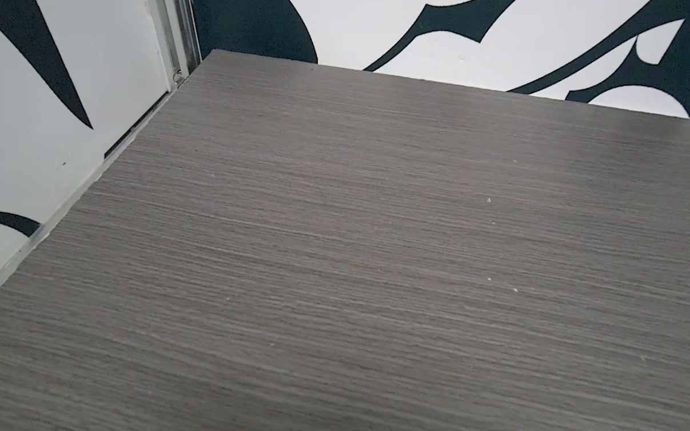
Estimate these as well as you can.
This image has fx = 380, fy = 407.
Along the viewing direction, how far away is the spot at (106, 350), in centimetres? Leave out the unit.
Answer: 18.1
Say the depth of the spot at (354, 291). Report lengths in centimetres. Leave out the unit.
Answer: 21.9
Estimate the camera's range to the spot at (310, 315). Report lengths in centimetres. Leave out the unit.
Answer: 20.5
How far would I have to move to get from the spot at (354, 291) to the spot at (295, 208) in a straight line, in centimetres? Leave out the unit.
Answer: 7.6
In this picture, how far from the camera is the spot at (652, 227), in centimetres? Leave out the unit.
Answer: 27.5
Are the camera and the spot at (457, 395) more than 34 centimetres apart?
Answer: No
